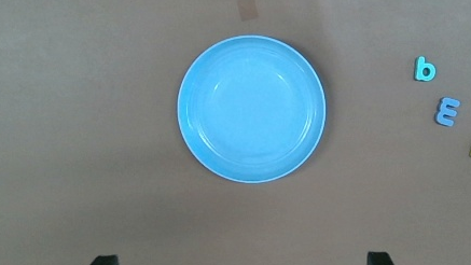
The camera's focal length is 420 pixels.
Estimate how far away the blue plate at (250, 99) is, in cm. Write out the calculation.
Actual size ≈ 19.8 cm
Edges: (251, 36), (251, 182)
Size in the image = 182 - 36 = 146 px
Distance from the camera = focal length × actual size / size in the image = 420 × 19.8 / 146 = 57.0 cm
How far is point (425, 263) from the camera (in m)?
0.587
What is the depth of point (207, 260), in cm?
60.3
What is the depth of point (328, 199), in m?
0.586
